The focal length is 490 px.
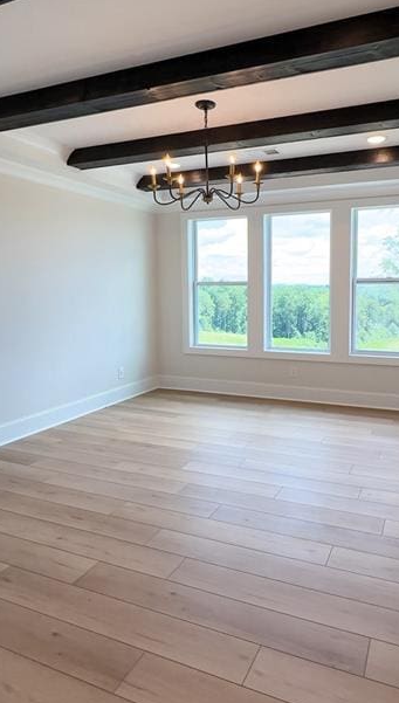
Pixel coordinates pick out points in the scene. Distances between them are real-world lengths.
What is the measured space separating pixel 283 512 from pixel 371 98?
2761mm

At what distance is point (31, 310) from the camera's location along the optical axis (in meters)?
4.41

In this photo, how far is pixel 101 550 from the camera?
263cm

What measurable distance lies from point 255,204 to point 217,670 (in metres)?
4.74

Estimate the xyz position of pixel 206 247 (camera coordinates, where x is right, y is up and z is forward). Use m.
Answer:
(0.09, 1.35, 6.20)

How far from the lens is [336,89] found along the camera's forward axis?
301 cm

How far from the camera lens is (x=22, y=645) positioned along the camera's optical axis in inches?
77.6

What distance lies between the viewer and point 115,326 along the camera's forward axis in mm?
5643

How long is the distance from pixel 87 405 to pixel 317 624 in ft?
11.9

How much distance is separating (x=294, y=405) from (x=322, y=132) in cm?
306

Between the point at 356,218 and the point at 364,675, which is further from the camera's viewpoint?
the point at 356,218

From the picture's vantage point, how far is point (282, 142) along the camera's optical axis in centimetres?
366

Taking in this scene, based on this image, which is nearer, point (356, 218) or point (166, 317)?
point (356, 218)

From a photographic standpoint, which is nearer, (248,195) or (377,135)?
(377,135)

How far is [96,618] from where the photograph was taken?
6.96ft

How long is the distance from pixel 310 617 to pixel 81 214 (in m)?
4.14

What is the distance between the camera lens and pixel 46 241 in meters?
4.51

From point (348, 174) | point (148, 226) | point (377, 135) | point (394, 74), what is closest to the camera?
point (394, 74)

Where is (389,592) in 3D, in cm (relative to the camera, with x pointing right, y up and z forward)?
(84, -107, 227)

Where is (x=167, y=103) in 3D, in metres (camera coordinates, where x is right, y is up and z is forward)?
(-0.22, 1.70, 3.22)

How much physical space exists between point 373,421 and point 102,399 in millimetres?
2874

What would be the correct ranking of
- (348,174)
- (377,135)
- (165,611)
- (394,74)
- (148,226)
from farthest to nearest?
(148,226)
(348,174)
(377,135)
(394,74)
(165,611)

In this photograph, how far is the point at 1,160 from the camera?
390 cm
